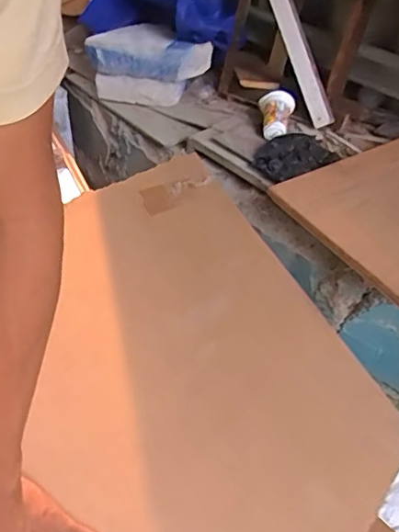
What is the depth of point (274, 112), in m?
1.042
